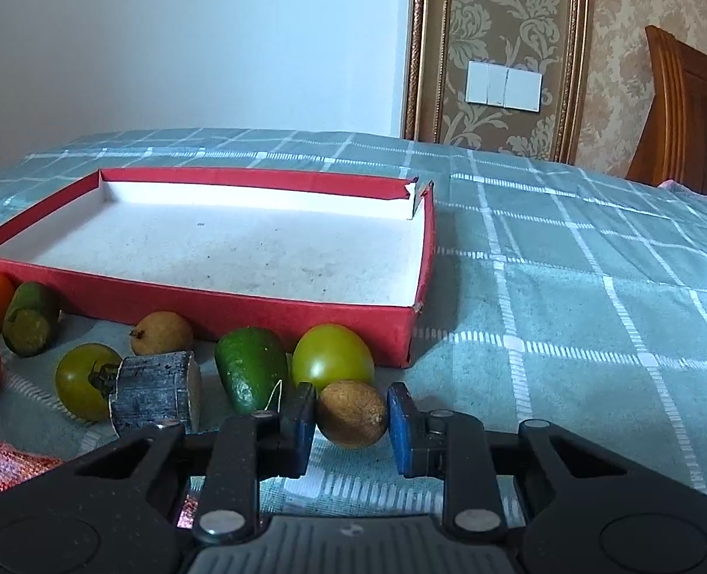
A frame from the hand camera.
When you look at this picture and think about how far things are from the camera, which would you say is nearer, pixel (0,401) or pixel (68,162)?

pixel (0,401)

How far back from the lens is pixel (581,352) (mm)? Number only.

220

I want to know how far pixel (457,420) is from the camera. (Unit: mm) Number only.

91

Measure how far pixel (335,85) and pixel (581,352) are from each other. (Unit: mm) Number only.

806

Is pixel (226,210) further back in the scene than pixel (335,85)? Yes or no?

no

For the log: distance between pixel (61,455) and pixel (226,210) (mm)? Number only.

254

What's the spatial distance between pixel (457,420) and pixel (0,401) (mm)? Number only.

209

Compute the depth of pixel (61,455) in camera coordinates. (Unit: mm) Number only.

139

